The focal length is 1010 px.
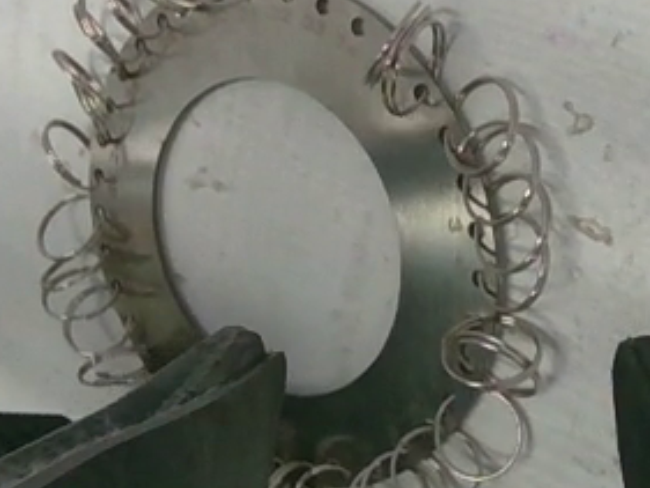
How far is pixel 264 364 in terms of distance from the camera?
0.466 feet

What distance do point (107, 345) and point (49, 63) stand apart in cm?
8.9

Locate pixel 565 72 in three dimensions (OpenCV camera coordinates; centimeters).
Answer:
(5.2, -3.7, 21.0)

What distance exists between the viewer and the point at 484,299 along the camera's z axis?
0.236m

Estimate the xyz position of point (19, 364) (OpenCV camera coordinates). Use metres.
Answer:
(-0.104, 0.041, 0.365)

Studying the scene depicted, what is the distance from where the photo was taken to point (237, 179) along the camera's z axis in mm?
278

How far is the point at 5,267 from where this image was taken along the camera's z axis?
355mm

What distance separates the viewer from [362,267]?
25.8cm

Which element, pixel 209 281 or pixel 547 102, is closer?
pixel 547 102

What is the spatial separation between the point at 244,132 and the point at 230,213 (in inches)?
0.94

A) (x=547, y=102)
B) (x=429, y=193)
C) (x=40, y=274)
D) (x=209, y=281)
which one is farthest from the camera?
(x=40, y=274)

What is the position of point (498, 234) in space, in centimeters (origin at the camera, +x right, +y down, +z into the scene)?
(4.0, -0.2, 22.9)

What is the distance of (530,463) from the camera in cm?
24.0

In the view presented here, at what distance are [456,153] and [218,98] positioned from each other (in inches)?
3.00

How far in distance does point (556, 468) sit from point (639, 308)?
0.048m

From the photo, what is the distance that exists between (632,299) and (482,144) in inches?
1.90

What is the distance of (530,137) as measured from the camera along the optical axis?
0.715 ft

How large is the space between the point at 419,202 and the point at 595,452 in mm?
72

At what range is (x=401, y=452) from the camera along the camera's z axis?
262 millimetres

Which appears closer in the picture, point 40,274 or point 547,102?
point 547,102

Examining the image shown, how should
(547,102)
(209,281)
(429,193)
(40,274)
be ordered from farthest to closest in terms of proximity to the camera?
(40,274) > (209,281) > (429,193) > (547,102)

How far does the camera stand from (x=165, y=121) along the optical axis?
28.6 cm
